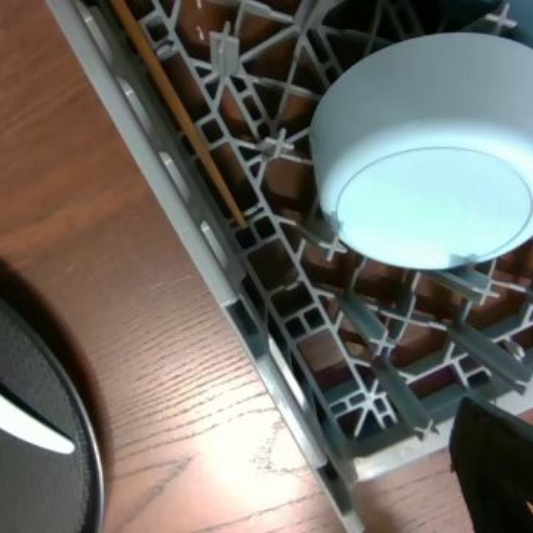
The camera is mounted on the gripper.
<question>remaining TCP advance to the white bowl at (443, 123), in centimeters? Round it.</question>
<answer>approx. 12 cm</answer>
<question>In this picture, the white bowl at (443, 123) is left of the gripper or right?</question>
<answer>right</answer>
